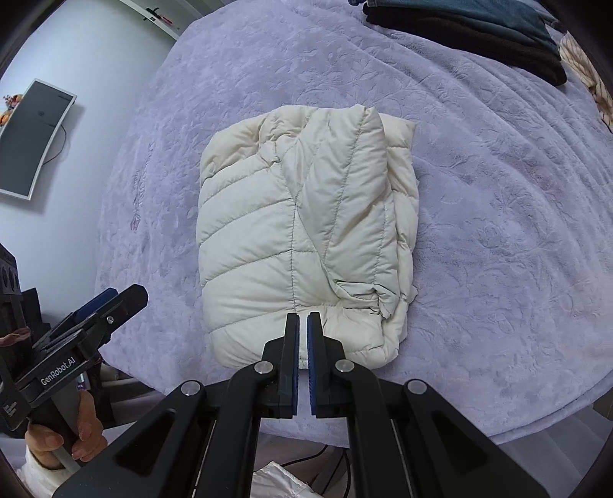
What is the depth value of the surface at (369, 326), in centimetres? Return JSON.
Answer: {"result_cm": 15.0}
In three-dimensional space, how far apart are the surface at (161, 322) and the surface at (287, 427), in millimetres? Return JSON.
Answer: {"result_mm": 249}
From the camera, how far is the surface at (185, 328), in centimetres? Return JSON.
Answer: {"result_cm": 30.2}
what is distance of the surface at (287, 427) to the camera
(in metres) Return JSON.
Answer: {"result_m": 0.213}
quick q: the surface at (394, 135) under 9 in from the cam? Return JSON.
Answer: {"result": true}
